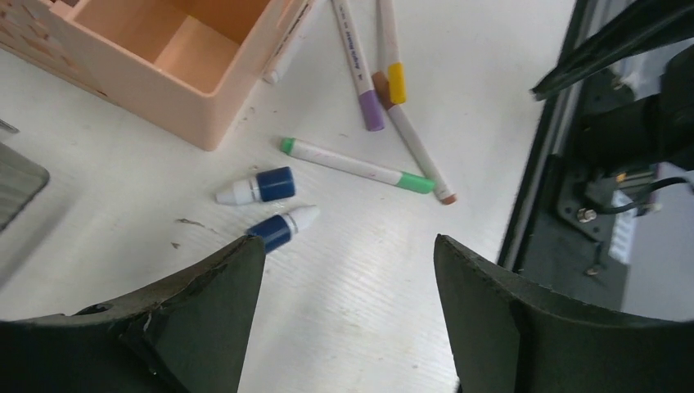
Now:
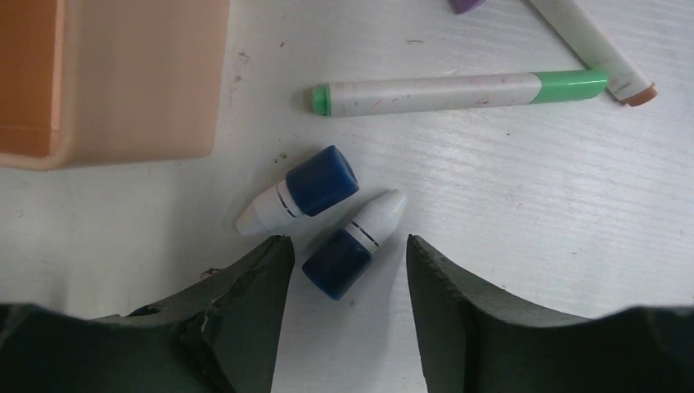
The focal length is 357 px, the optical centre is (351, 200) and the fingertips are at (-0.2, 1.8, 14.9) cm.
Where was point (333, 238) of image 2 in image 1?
[273, 218]
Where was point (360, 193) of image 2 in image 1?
[294, 203]
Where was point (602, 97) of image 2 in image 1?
[431, 195]
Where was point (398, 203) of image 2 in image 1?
[315, 213]
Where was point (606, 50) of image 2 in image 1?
[435, 170]
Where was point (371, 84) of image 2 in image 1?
[316, 146]
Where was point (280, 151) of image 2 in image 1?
[254, 163]
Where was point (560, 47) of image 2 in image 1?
[414, 163]
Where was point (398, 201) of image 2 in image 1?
[315, 213]
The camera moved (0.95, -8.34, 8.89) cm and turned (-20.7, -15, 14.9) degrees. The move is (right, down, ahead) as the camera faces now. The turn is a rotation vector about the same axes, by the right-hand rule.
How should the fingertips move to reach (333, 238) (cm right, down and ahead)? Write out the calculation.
In image 1: (273, 218)
Lens distortion: small
Corrected for the turn = (273, 218) rotated by (20.7, 15, -14.9) degrees = (357, 95)
Parallax in y = 95 - 238 = -143 px
Pixels from centre = 95 - 200 = -105 px
Depth = (focal length * move down - pixels from centre * move ahead) / parallax = (357 * (-8.34) - (-105) * 8.89) / (-143) = (-2977.38 - (-933.45)) / (-143) = -2043.93 / (-143) = 14.3 cm
Right of the camera = (x - centre x) * depth / focal length = (333 - 351) * 14.3 / 357 = -0.7 cm
Down from the camera = (y - centre y) * depth / focal length = (238 - 200) * 14.3 / 357 = 1.5 cm
Offset = (right, down, depth) - fingertips = (-0.7, 1.5, 14.3) - (-0.2, 1.8, 14.9) = (-0.5, -0.3, -0.6) cm
Would closing now pinch that exact spot? yes
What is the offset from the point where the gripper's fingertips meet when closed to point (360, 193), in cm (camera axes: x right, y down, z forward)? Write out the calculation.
In image 1: (294, 203)
Lens distortion: small
Corrected for the turn = (294, 203) rotated by (20.7, 15, -14.9) degrees = (373, 73)
Parallax in y = 73 - 193 = -120 px
Pixels from centre = 73 - 200 = -127 px
Depth = (focal length * move down - pixels from centre * move ahead) / parallax = (357 * (-8.34) - (-127) * 8.89) / (-120) = (-2977.38 - (-1129.03)) / (-120) = -1848.35 / (-120) = 15.4 cm
Right of the camera = (x - centre x) * depth / focal length = (360 - 351) * 15.4 / 357 = 0.4 cm
Down from the camera = (y - centre y) * depth / focal length = (193 - 200) * 15.4 / 357 = -0.3 cm
Offset = (right, down, depth) - fingertips = (0.4, -0.3, 15.4) - (-0.2, 1.8, 14.9) = (0.6, -2.1, 0.5) cm
Would closing now pinch that exact spot? no
